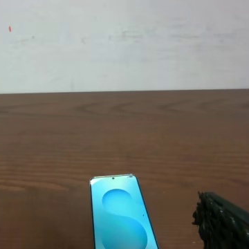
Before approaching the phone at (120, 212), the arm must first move 34 mm to the right and 146 mm down.
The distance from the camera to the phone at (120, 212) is 275 mm.
